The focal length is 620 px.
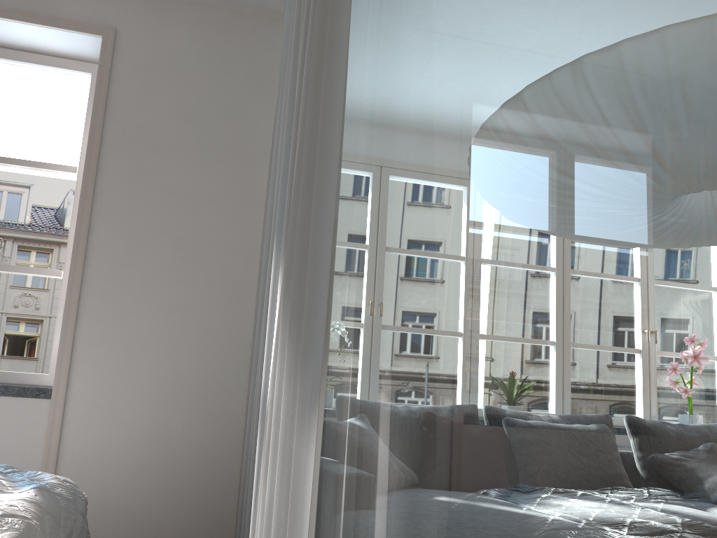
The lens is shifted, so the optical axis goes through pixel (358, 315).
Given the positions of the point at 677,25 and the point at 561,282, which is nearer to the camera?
the point at 677,25

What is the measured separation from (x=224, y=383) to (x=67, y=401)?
2.20ft

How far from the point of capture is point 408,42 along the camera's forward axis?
1059 millimetres

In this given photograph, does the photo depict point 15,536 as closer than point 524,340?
No

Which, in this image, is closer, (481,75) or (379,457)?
(481,75)

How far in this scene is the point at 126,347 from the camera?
9.12 feet

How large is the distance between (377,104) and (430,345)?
652mm

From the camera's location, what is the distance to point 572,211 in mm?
498

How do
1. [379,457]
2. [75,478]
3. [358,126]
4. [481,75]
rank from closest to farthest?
1. [481,75]
2. [379,457]
3. [358,126]
4. [75,478]

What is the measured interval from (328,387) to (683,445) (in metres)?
1.17

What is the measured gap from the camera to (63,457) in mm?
2652

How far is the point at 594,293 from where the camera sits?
1.50 ft

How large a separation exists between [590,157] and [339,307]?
1.00 m

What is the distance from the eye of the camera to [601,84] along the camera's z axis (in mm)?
475

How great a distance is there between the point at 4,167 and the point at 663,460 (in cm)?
3326

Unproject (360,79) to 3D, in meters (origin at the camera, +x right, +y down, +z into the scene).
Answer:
(0.01, -0.56, 1.46)

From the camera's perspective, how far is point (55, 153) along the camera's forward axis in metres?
28.8

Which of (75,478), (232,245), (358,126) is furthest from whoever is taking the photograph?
(232,245)

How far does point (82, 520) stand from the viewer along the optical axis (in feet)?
6.19

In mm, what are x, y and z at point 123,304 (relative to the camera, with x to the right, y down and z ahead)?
(-1064, -51, 2805)

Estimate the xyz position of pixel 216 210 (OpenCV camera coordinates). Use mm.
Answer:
(-682, -503, 2965)

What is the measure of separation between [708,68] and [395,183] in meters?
0.71

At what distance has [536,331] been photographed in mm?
536
